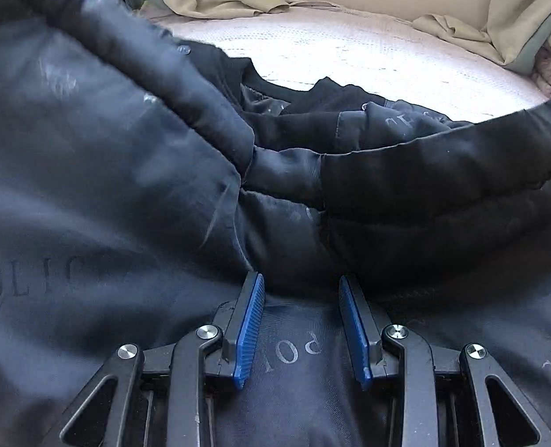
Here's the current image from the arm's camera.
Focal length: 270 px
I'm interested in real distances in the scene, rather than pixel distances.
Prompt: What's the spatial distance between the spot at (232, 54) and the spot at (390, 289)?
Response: The spot at (390, 289) lies at a distance from the spot at (232, 54) of about 405mm.

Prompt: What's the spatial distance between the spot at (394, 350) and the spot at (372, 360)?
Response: The spot at (372, 360) lies at a distance from the spot at (394, 350) of about 8mm.

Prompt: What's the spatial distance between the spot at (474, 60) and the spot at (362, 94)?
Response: The spot at (362, 94) lies at a distance from the spot at (474, 60) of about 424mm.

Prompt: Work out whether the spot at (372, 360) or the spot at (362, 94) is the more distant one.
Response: For the spot at (372, 360) versus the spot at (362, 94), the deeper object is the spot at (362, 94).

